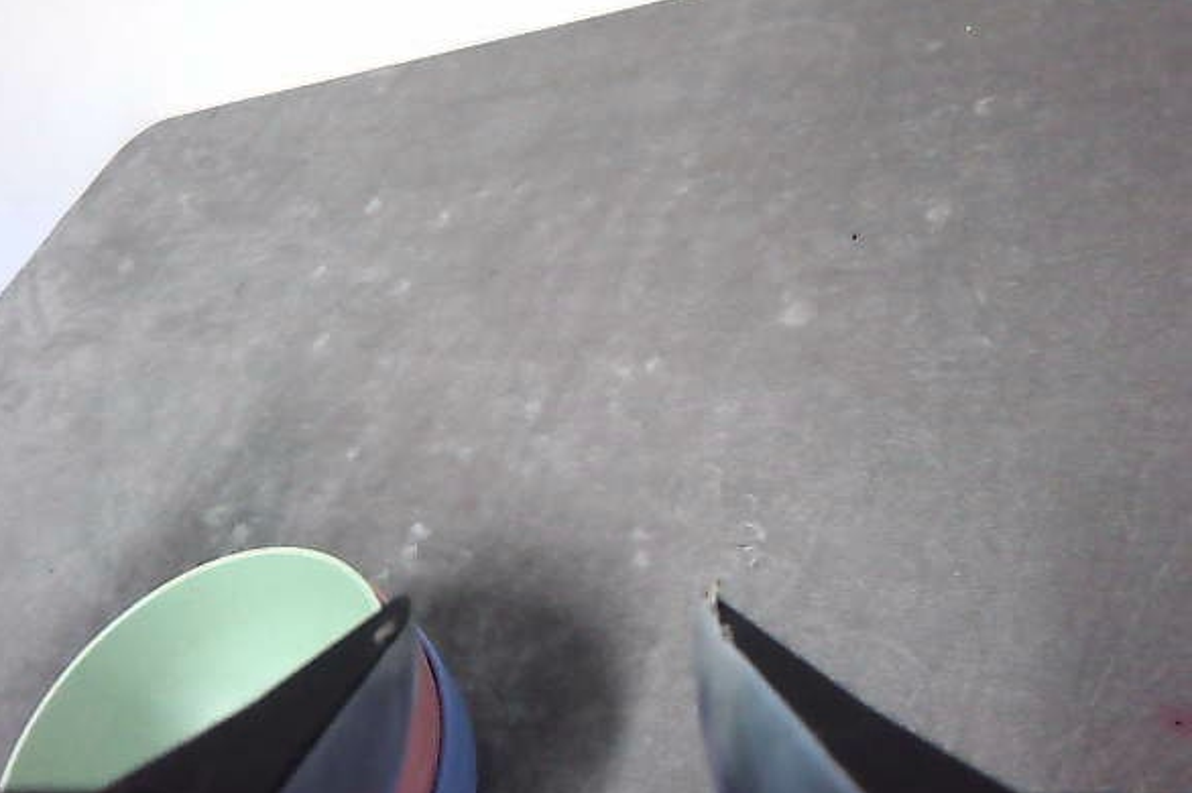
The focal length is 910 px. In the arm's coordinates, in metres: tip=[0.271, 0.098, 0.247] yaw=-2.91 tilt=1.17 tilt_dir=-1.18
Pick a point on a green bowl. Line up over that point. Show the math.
Green bowl: pixel (196, 657)
Where the gripper would land: below the image
Gap right in the image ≈ -0.210 m
Gap up in the image ≈ 0.129 m
Image right, in the arm's axes = (cos(yaw), sin(yaw)) = (cos(-2.91), sin(-2.91)) = (-0.973, -0.230)
Image up, in the arm's axes = (-sin(yaw), cos(yaw)) = (0.230, -0.973)
Move = gap right · image right + gap up · image up = -0.210 · (-0.973, -0.230) + 0.129 · (0.230, -0.973) = (0.234, -0.077) m
Target = tip + move = (0.271, 0.098) + (0.234, -0.077) = (0.505, 0.021) m
Distance to move = √(0.234² + (-0.077)²) = 0.246 m
Already lined up (within 0.02 m)? 0.246 ≥ 0.02, so no
